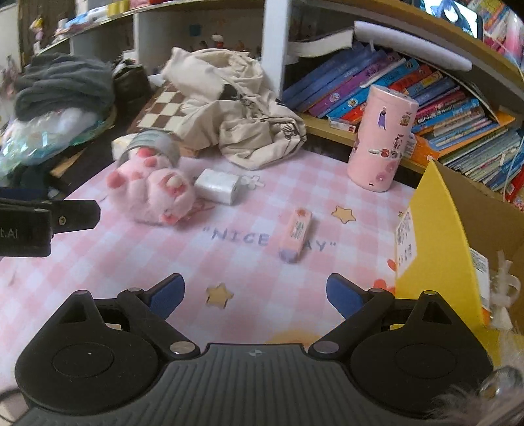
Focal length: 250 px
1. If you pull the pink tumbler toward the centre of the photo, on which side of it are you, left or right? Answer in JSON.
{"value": "left"}
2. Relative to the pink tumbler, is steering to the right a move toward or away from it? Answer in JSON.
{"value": "toward"}
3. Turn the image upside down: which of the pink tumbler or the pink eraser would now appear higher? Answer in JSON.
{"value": "the pink eraser"}
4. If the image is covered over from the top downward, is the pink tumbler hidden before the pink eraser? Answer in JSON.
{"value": "yes"}
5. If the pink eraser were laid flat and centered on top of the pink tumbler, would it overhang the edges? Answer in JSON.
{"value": "no"}
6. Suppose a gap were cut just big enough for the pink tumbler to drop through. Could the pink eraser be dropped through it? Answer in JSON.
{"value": "yes"}
